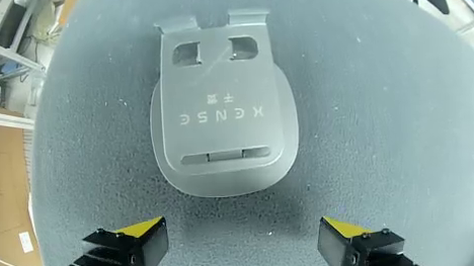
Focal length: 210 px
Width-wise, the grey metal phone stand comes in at 3.4 inches.
